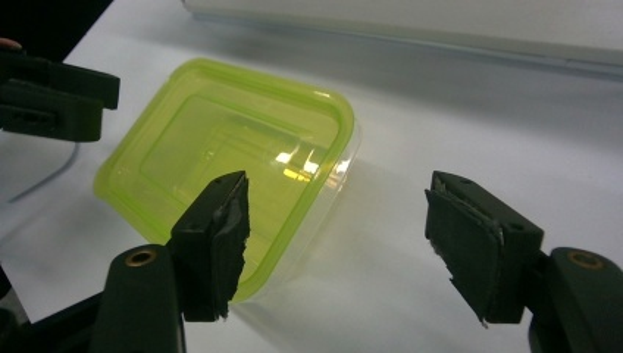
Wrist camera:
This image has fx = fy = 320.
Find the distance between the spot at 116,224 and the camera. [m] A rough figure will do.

0.26

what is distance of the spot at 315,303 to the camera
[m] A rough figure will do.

0.17

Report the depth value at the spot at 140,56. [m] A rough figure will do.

0.36

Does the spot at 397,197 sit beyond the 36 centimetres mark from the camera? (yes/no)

No.

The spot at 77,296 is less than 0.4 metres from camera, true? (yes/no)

Yes.

